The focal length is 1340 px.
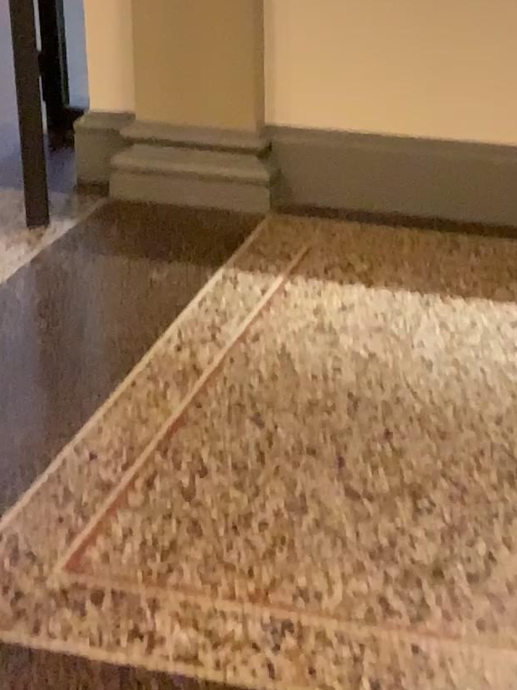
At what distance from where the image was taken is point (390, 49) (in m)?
3.83

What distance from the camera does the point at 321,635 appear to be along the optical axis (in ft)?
7.33

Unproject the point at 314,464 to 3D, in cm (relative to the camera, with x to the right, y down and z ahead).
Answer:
(11, 23, 268)

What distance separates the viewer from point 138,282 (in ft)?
11.4

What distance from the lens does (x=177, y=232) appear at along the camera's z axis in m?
3.82

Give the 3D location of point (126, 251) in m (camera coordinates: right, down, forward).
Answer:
(-0.36, -0.26, 3.68)

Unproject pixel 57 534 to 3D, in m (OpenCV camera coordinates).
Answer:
(-0.36, 0.34, 2.49)

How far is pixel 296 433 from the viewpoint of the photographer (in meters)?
2.78

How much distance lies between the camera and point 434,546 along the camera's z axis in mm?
2429

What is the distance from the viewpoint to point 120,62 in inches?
158

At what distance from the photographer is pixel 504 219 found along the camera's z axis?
12.7ft

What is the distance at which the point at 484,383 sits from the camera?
9.75ft
